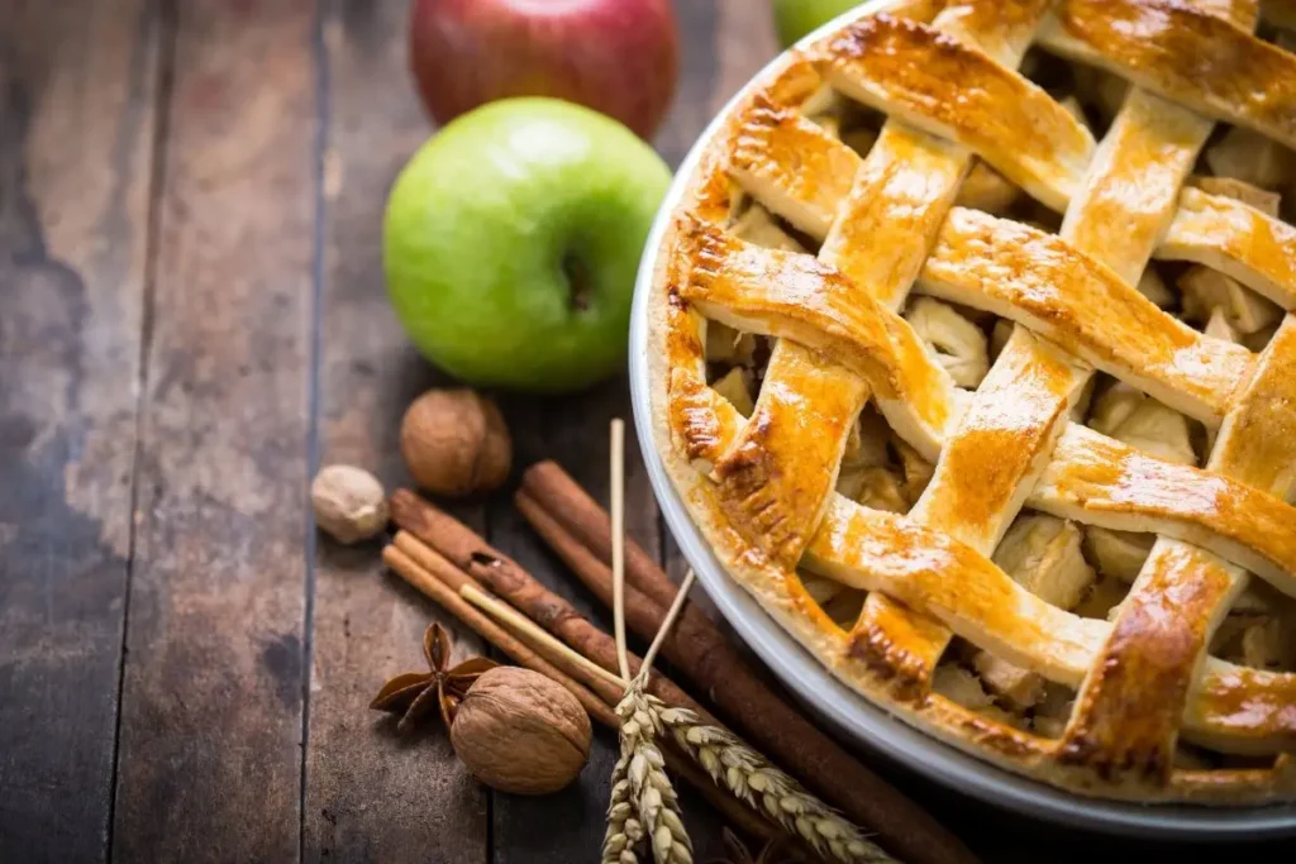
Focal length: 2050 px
depth of the star anise located at (430, 683) = 21 inches
estimated width of the green apple located at (522, 244) = 3 inches
depth of the walnut shell located at (522, 733) = 20 inches
